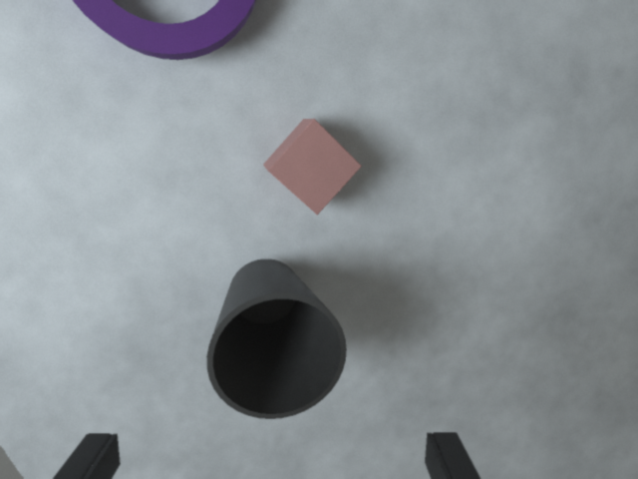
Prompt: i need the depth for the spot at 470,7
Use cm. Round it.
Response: I'd estimate 28cm.

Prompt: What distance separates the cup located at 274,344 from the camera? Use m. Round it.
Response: Around 0.28m.

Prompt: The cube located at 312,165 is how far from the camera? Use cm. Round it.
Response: Close to 24cm.

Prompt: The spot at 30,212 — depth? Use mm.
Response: The spot at 30,212 sits about 257mm away.

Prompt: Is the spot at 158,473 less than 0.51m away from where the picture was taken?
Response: Yes

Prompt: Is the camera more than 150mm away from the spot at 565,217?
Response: Yes

